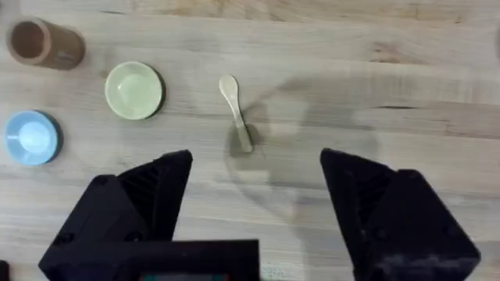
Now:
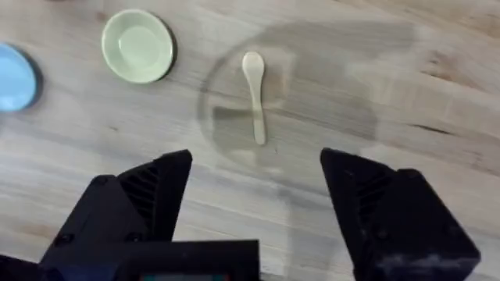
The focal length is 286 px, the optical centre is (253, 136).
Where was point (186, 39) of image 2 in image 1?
[171, 77]
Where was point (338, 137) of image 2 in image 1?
[315, 132]
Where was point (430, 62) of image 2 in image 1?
[375, 51]
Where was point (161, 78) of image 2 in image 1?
[155, 112]
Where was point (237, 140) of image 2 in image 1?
[228, 152]
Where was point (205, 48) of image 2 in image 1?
[187, 80]
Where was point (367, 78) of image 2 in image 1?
[325, 76]
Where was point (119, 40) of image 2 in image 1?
[119, 88]
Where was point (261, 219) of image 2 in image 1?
[265, 224]
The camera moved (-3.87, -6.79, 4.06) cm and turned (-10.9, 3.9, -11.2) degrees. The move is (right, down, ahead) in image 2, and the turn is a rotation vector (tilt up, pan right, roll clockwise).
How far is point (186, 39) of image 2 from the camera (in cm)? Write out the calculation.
Same point in image 1: (171, 77)
Lens distortion: small
With the camera's turn undone = (171, 77) rotated by (10.9, -3.9, 11.2) degrees = (163, -3)
Parallax in y = -3 - 39 = -42 px
Pixels from centre = -3 - 136 = -139 px
Depth = (focal length * move down - pixels from centre * move ahead) / parallax = (286 * (-6.79) - (-139) * 4.06) / (-42) = (-1941.94 - (-564.34)) / (-42) = -1377.6 / (-42) = 32.8 cm
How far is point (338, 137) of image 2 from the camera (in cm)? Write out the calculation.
Same point in image 1: (315, 132)
Lens distortion: small
With the camera's turn undone = (315, 132) rotated by (10.9, -3.9, 11.2) degrees = (301, 88)
Parallax in y = 88 - 137 = -49 px
Pixels from centre = 88 - 136 = -48 px
Depth = (focal length * move down - pixels from centre * move ahead) / parallax = (286 * (-6.79) - (-48) * 4.06) / (-49) = (-1941.94 - (-194.88)) / (-49) = -1747.06 / (-49) = 35.7 cm
